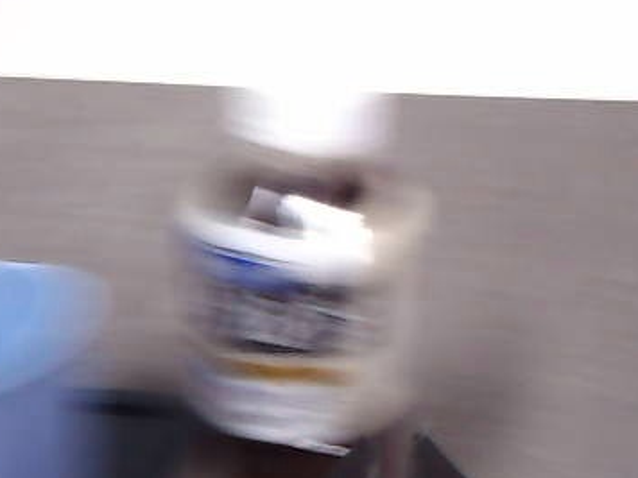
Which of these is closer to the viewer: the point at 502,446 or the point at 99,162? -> point at 502,446
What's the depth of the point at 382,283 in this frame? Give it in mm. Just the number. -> 230
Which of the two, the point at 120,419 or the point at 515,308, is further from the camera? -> point at 515,308
